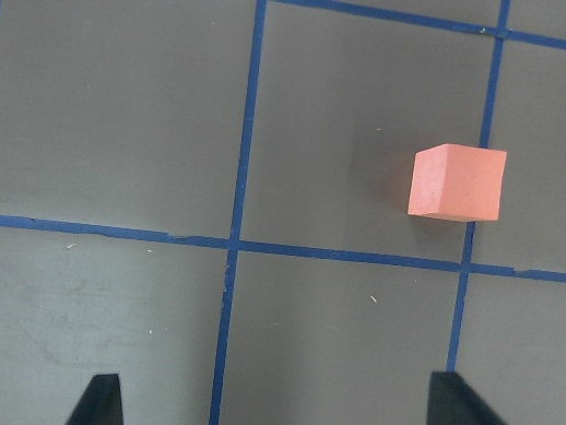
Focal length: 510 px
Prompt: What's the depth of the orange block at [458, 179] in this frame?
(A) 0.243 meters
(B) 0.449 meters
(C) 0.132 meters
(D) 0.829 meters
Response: B

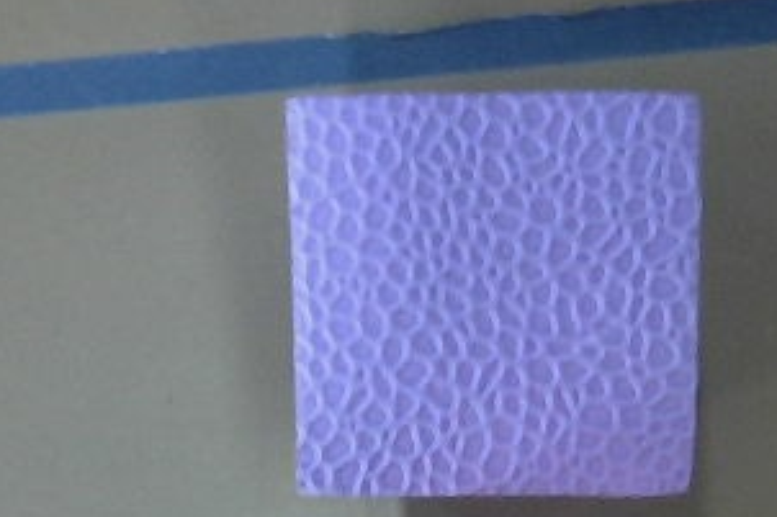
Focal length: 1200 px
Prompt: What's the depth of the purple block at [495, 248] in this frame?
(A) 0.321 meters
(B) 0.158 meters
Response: B

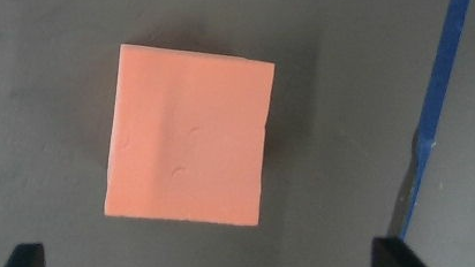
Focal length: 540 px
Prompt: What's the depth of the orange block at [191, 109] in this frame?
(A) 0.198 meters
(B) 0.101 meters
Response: A

